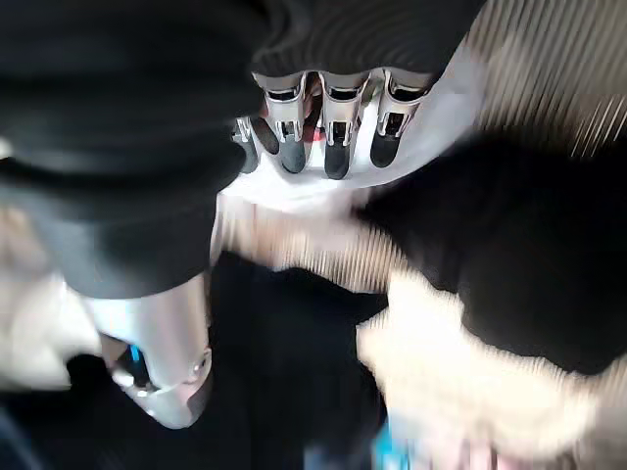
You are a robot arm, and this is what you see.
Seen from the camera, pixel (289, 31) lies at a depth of 60 millimetres.
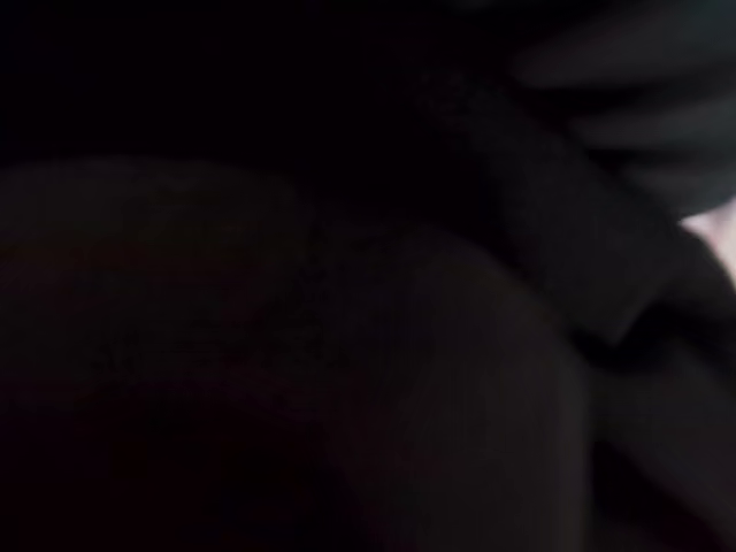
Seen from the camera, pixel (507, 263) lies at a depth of 62 millimetres.
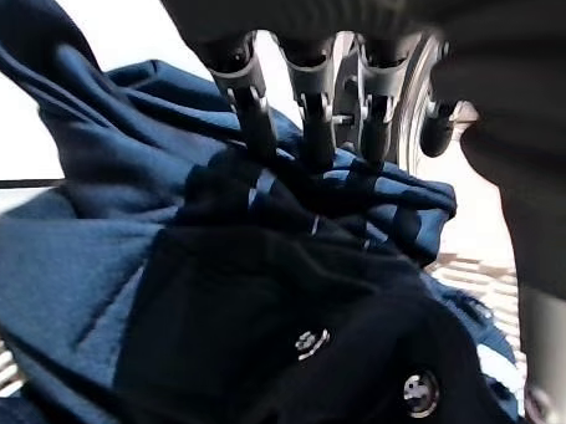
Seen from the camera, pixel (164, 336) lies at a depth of 110 millimetres.
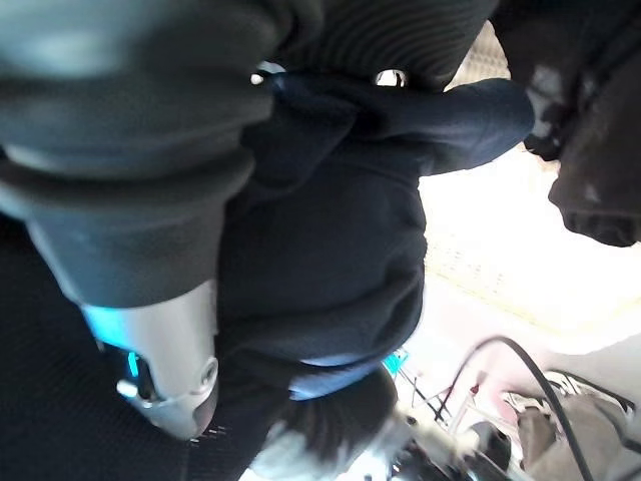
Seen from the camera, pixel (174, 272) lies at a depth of 65 millimetres.
